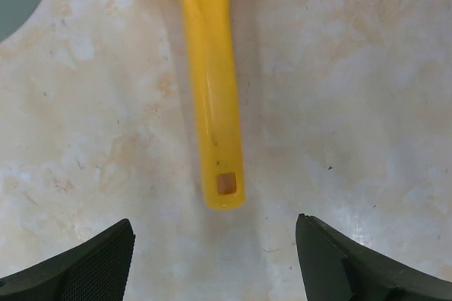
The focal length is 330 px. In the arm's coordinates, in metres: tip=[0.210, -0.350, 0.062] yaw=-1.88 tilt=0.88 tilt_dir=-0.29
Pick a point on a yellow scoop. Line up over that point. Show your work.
Yellow scoop: at (207, 19)
Going straight down, the gripper lands at: (220, 215)
Error right in the image ≈ -0.007 m
Error up in the image ≈ 0.105 m
Image right, in the arm's axes = (cos(yaw), sin(yaw)) = (cos(-1.88), sin(-1.88)) = (-0.304, -0.953)
Image up, in the arm's axes = (-sin(yaw), cos(yaw)) = (0.953, -0.304)
Move = error right × image right + error up × image up = -0.007 × (-0.304, -0.953) + 0.105 × (0.953, -0.304) = (0.102, -0.025) m
Target = tip + move = (0.210, -0.350) + (0.102, -0.025) = (0.312, -0.375) m
Length of the move = √(0.102² + (-0.025)²) = 0.105 m
Lined up already (within 0.02 m)? 0.105 ≥ 0.02, so no
